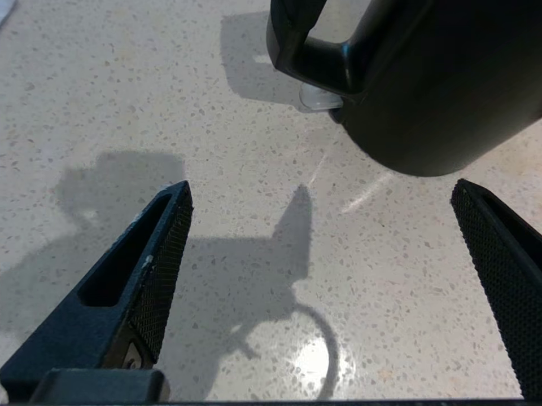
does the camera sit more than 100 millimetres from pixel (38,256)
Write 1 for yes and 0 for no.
1
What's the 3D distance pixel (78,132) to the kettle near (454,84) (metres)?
0.236 metres
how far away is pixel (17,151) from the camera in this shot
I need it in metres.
0.247 metres
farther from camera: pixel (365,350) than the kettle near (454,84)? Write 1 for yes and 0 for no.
1
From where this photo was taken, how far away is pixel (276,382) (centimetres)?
22.9 centimetres
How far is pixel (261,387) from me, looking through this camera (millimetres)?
228 millimetres
